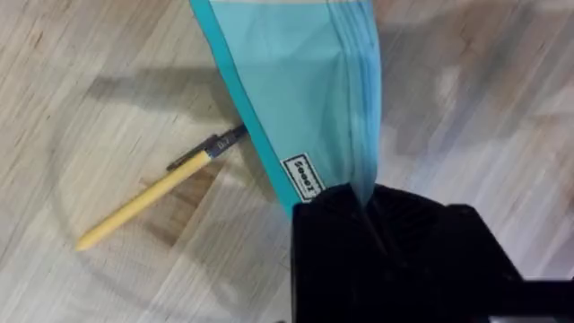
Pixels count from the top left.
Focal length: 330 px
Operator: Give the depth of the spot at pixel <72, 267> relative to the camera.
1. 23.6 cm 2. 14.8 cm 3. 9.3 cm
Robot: 1.
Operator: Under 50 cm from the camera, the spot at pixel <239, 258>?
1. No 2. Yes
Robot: 2.
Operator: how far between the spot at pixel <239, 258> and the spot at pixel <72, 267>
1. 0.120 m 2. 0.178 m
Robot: 1.
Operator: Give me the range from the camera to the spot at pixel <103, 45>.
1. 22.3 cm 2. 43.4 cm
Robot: 1.
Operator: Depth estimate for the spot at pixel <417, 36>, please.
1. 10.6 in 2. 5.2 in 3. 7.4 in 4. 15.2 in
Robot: 1.
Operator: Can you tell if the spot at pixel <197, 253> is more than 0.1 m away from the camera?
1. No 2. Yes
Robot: 2.
